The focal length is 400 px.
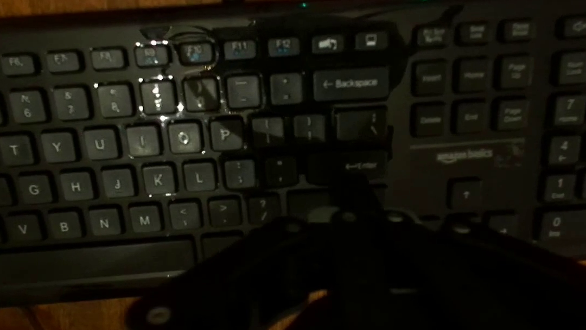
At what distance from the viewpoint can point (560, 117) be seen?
188 millimetres

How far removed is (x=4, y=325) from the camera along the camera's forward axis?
0.691 feet

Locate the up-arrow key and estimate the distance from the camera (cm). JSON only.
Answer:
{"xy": [465, 193], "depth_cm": 19.4}

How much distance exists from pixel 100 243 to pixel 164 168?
0.051 m

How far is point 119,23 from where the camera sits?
0.164 meters

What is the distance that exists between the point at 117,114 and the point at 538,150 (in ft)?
0.641

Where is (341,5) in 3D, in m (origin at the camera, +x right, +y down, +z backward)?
(0.020, -0.069, -0.171)

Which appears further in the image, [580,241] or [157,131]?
[580,241]

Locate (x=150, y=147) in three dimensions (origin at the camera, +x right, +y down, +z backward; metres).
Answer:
(-0.065, -0.008, -0.177)

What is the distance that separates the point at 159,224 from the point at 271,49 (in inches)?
3.79

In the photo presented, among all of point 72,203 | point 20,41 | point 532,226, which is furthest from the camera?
point 532,226

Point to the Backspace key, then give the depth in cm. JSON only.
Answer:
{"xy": [351, 83], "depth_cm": 17.7}

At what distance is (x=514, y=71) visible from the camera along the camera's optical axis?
18.1 centimetres

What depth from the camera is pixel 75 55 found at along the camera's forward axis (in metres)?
0.164

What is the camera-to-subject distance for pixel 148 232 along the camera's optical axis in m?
0.192

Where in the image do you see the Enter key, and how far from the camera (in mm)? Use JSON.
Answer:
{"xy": [331, 164], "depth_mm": 186}

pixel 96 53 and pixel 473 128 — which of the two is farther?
pixel 473 128

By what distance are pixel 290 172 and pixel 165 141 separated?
0.194 feet

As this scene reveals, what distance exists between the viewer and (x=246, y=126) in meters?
0.180

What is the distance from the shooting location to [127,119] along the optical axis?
175 mm
